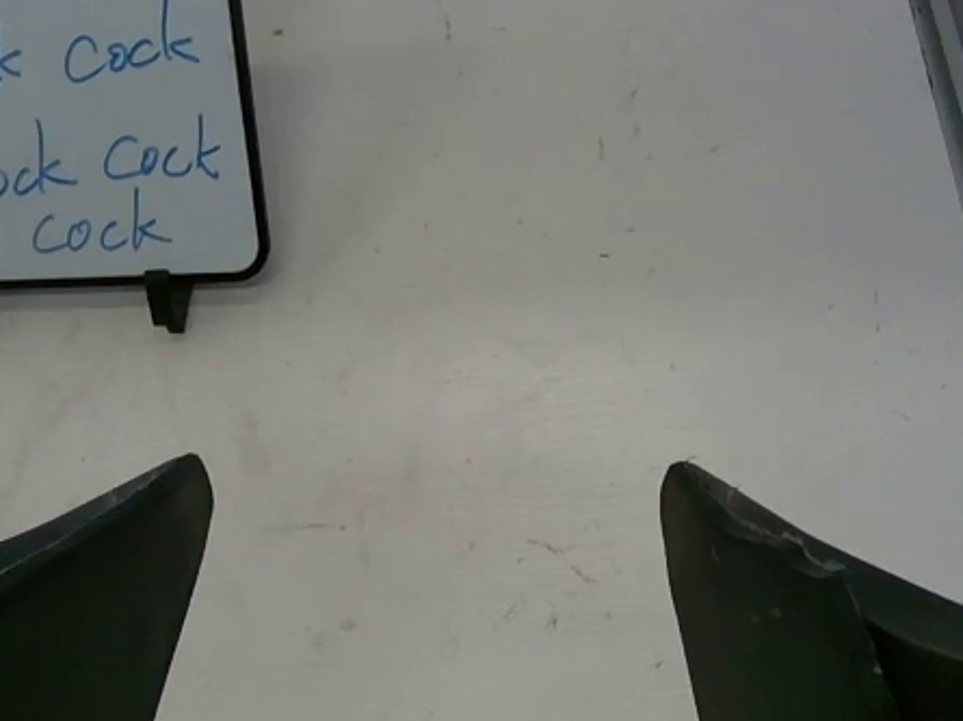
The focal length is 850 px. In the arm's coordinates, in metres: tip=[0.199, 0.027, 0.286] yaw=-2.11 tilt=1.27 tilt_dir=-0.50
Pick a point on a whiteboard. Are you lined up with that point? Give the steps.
Whiteboard: at (14, 76)
Where the gripper would land if lowered straight down: (534, 636)
Gap right in the picture ≈ -0.259 m
Gap up in the picture ≈ 0.273 m
Picture right, in the arm's axes = (cos(yaw), sin(yaw)) = (cos(-2.11), sin(-2.11)) = (-0.513, -0.858)
Picture up, in the arm's axes = (-sin(yaw), cos(yaw)) = (0.858, -0.513)
Move = gap right × picture right + gap up × picture up = -0.259 × (-0.513, -0.858) + 0.273 × (0.858, -0.513) = (0.367, 0.082) m
New position = tip + move = (0.199, 0.027) + (0.367, 0.082) = (0.566, 0.109) m
Distance to move = √(0.367² + 0.082²) = 0.376 m
Lined up (within 0.02 m)? 0.376 ≥ 0.02, so no
